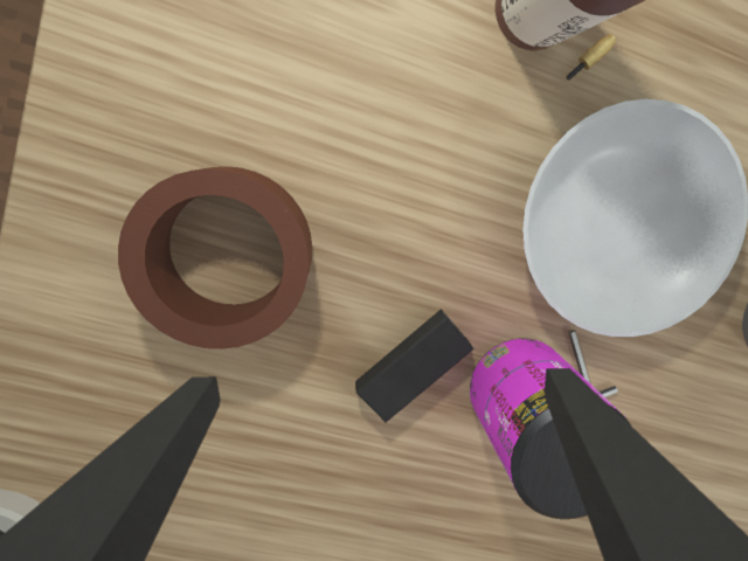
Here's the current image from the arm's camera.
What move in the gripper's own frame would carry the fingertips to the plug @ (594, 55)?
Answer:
5.0 inches right, then 3.5 inches up, then 9.5 inches forward
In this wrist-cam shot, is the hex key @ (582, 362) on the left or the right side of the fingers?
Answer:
Right
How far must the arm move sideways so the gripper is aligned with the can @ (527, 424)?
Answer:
2.8 inches right
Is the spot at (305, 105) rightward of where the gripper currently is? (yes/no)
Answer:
No
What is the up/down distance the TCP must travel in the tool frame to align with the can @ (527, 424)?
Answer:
3.8 inches down
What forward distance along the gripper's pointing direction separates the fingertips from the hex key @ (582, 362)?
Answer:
8.5 inches
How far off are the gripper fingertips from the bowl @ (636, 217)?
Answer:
11.4 inches
